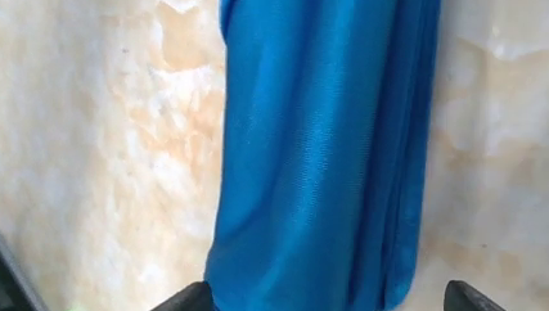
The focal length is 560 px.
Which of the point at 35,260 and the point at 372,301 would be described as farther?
the point at 35,260

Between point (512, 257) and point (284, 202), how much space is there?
0.067m

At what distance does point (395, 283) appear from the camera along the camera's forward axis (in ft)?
0.563

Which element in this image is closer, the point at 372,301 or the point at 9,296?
the point at 372,301

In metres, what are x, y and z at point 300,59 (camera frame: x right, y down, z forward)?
(0.008, -0.028, 0.168)

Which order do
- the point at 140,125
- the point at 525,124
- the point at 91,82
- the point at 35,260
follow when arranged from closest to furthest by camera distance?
the point at 525,124
the point at 140,125
the point at 91,82
the point at 35,260

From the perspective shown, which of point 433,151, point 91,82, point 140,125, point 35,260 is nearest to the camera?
point 433,151

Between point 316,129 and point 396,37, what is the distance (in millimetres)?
33

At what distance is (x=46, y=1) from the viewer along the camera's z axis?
0.344 m

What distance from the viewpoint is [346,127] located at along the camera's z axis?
0.150 metres

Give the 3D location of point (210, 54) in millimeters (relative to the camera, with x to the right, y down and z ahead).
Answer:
(-25, -41, 239)

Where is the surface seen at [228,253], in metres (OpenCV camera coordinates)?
(-0.014, 0.031, 0.174)

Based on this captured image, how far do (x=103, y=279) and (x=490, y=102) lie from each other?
0.854 feet

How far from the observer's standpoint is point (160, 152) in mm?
275

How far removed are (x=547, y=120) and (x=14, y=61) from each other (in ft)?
1.136

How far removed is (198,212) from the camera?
0.257m

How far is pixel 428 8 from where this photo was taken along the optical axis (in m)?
0.152

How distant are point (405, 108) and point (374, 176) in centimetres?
2.1

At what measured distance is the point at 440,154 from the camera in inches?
6.44

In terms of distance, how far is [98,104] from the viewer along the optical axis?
314 mm

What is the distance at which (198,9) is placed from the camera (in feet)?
0.792

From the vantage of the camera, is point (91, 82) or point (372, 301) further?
point (91, 82)

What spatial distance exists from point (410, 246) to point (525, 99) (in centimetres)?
5.6
